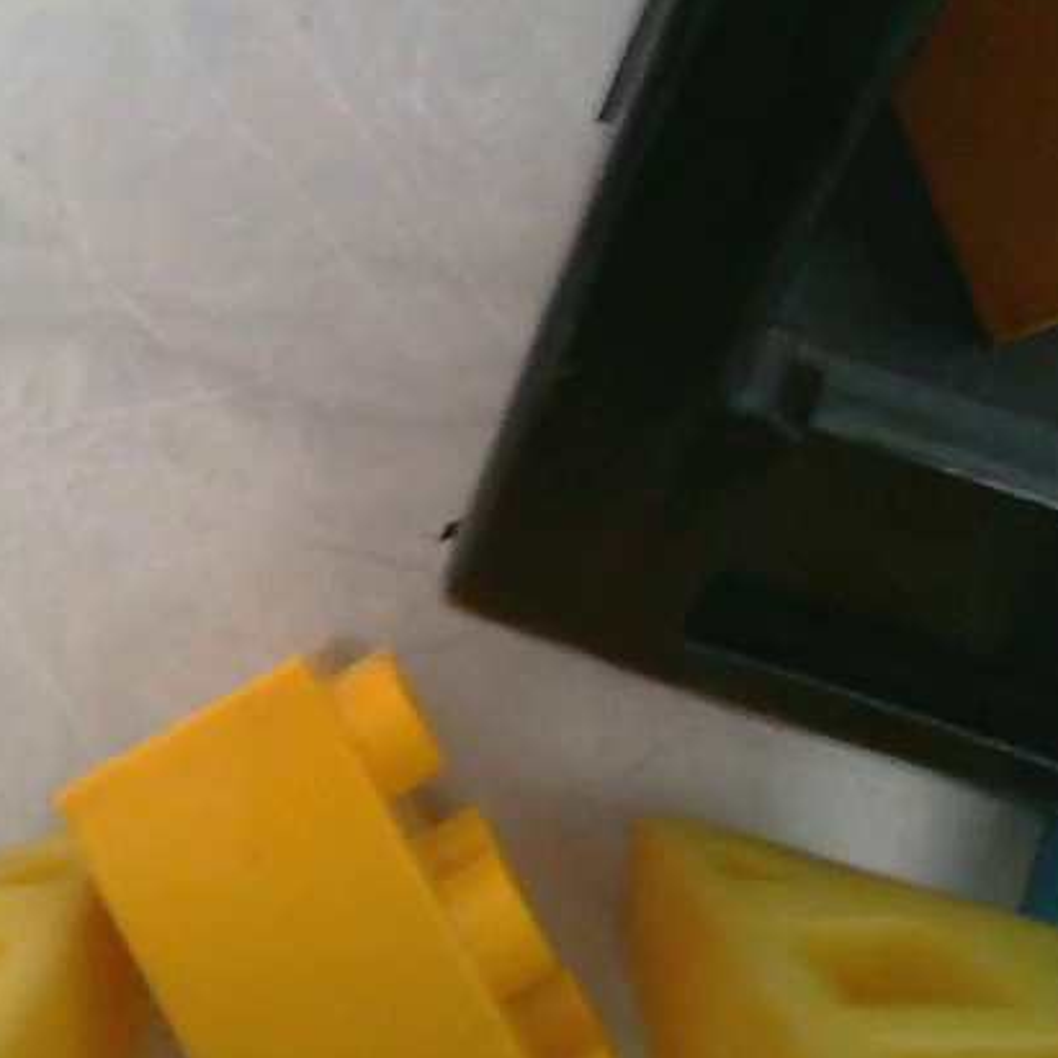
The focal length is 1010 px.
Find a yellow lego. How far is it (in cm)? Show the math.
Position in the image: (335, 951)
Edges: (178, 1039), (500, 859)
Apparent span = sqrt((500 - 178)**2 + (1039 - 859)**2) = 369 px
Physical span ~ 2.4 cm
Depth = focal length * physical span / apparent span = 1010 * 2.4 / 369 = 6.6 cm
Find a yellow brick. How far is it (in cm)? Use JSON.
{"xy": [1056, 101], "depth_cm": 7.9}
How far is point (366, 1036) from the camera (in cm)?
6.4
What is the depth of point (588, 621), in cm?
6.6
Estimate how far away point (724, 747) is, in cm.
9.7
